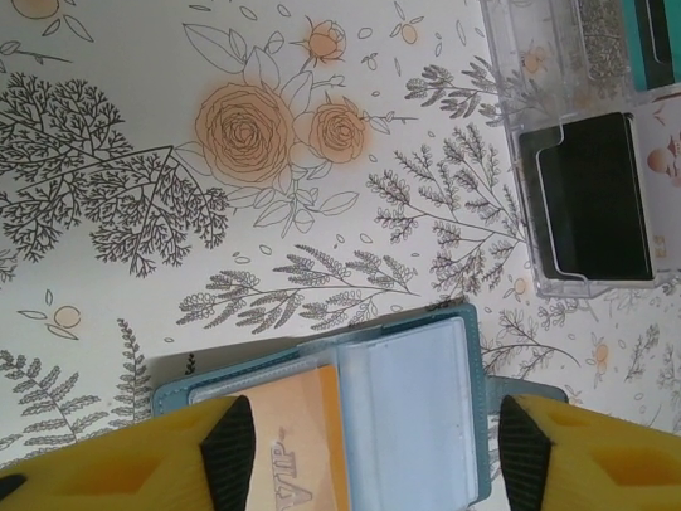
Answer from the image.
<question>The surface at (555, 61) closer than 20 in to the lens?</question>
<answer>yes</answer>
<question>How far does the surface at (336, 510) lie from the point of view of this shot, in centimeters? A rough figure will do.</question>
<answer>Somewhere near 20 cm.</answer>
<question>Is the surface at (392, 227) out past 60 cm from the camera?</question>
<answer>no</answer>
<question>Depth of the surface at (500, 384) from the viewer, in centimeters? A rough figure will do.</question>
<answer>That's 26 cm.</answer>
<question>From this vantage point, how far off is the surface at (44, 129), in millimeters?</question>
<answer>It's roughly 161 mm from the lens.</answer>
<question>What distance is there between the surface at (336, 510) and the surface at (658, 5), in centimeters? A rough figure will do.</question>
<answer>About 29 cm apart.</answer>
